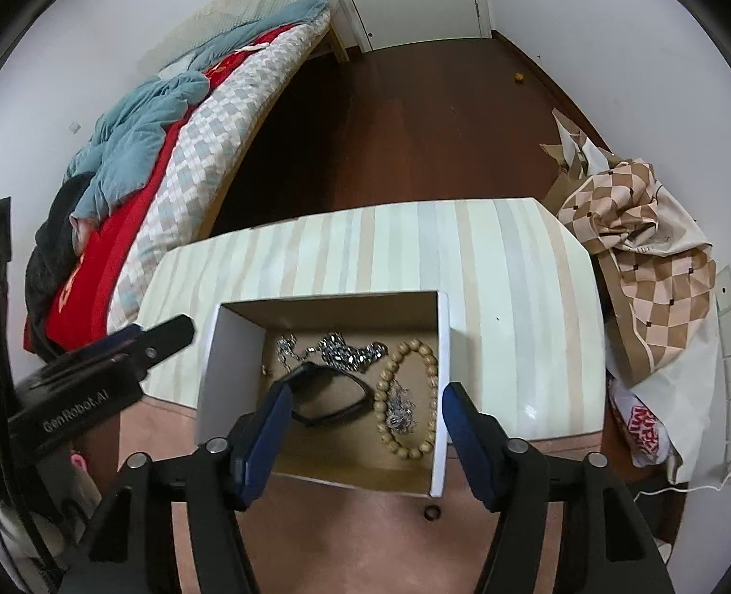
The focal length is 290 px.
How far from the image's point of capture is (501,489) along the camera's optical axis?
0.058 metres

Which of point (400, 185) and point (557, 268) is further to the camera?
point (400, 185)

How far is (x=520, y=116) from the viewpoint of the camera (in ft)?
2.968

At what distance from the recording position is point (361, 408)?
22.3 cm

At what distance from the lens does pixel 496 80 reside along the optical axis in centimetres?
104.3

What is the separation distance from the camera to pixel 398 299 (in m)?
0.186

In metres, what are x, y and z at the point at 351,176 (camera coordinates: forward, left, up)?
(0.984, 0.049, 0.431)

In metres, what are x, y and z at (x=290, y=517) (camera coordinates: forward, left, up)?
(0.200, 0.067, -0.194)

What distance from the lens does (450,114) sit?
39.30 inches

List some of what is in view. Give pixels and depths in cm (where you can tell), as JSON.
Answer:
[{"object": "black band", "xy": [330, 393]}, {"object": "wooden bead bracelet", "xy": [410, 397]}, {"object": "open cardboard box", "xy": [442, 369], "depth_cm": 15.2}]

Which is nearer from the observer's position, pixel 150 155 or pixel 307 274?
pixel 307 274

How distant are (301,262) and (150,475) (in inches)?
10.37

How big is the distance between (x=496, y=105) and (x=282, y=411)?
1.354m

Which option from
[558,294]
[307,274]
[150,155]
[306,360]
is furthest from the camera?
[150,155]

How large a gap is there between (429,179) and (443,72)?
0.892 m

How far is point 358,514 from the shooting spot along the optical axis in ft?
0.618

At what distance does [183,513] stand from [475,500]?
0.321 m

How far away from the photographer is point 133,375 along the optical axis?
0.093m
